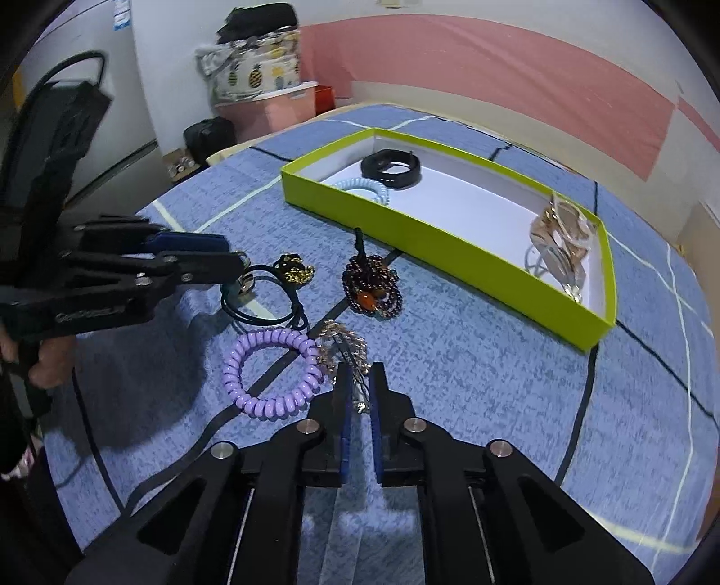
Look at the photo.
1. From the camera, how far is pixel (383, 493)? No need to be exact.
about 102mm
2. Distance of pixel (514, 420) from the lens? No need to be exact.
about 120mm
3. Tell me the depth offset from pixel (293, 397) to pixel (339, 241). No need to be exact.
about 74mm
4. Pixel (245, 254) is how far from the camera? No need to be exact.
about 194mm
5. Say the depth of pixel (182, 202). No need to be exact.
about 251mm
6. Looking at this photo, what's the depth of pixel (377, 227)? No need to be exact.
about 189mm
